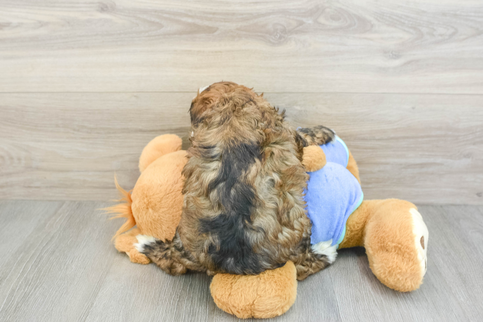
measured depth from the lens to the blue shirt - 654 millimeters
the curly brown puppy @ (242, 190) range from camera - 562 millimeters
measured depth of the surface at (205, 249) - 594 millimeters
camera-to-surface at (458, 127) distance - 803 millimeters
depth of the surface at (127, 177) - 875 millimeters
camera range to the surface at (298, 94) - 783 millimeters
